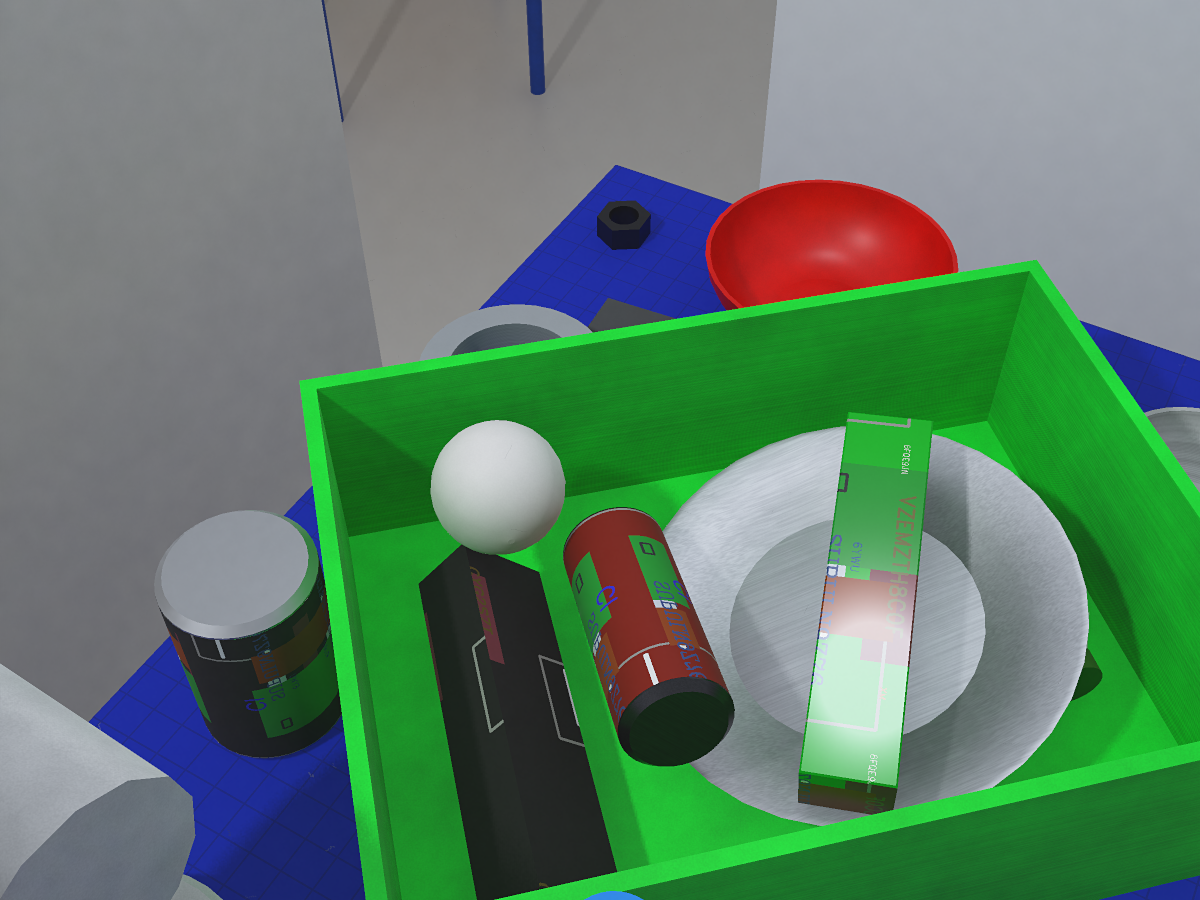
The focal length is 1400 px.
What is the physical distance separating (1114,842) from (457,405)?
375 millimetres

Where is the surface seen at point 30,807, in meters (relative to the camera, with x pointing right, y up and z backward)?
(-0.172, -0.108, -0.423)

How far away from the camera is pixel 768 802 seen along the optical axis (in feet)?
2.116

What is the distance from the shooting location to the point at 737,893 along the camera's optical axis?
1.780 feet

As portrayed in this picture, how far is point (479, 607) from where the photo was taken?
2.209 ft

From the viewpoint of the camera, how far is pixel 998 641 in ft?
2.217

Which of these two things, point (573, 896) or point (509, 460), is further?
point (509, 460)

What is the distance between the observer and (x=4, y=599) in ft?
3.346

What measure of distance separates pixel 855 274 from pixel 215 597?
495 mm

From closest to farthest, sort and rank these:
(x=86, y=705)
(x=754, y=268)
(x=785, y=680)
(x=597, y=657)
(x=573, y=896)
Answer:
(x=573, y=896) → (x=597, y=657) → (x=785, y=680) → (x=754, y=268) → (x=86, y=705)

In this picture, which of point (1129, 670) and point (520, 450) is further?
point (1129, 670)

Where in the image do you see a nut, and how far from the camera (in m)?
(623,225), 0.949 m

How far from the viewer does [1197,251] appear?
1.179 m

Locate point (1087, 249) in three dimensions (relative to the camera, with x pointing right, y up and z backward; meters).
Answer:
(0.430, 0.177, -1.232)

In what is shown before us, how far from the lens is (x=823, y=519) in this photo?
0.742m

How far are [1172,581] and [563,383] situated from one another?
1.038ft

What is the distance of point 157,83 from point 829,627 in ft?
2.039

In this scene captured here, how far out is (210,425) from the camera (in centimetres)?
116.3

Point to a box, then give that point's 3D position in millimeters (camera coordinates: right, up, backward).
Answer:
(867,617), at (122, -76, -638)
